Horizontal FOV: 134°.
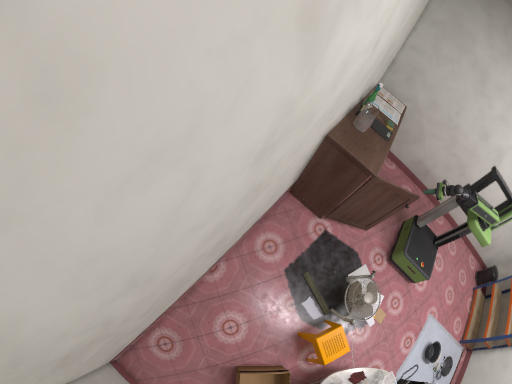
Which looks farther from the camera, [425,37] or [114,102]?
[425,37]

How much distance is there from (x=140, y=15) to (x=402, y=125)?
9.454 feet

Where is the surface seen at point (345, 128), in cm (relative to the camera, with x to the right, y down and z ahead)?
(61.5, -43.7, 138.0)

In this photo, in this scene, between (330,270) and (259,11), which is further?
(330,270)

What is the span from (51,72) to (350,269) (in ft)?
6.822

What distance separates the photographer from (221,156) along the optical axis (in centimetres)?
39.2

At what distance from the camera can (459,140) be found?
1703 mm

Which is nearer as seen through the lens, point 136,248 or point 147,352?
point 136,248

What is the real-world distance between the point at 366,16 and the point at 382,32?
1.276 ft

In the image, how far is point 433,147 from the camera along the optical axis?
6.628 feet

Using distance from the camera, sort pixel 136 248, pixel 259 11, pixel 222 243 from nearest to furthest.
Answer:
1. pixel 259 11
2. pixel 136 248
3. pixel 222 243

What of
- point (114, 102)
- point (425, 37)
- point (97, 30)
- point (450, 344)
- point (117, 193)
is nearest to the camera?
point (97, 30)

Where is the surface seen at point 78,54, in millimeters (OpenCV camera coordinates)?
(-116, -90, 89)

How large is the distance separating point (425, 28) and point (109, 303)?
2.927 m

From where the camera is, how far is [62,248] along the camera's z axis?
7.23 inches

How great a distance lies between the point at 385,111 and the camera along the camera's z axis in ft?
5.471

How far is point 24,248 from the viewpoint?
0.128 meters

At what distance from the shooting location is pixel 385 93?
6.147 feet

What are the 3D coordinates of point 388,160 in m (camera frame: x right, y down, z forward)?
(1.783, -0.424, 2.562)

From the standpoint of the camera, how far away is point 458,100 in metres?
1.475

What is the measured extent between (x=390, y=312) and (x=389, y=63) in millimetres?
2514

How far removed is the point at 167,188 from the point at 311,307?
1.636 m

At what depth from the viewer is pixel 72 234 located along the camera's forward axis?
0.189 metres
